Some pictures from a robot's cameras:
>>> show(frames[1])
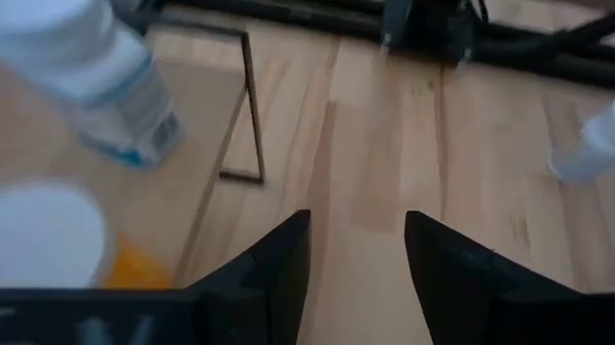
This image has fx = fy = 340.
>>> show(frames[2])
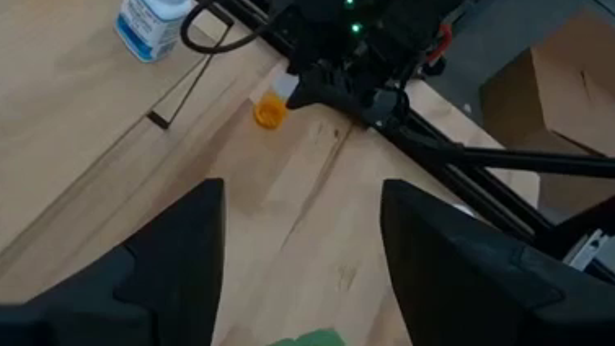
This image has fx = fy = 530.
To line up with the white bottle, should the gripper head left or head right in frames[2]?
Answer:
left
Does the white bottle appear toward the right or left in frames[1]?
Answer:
left
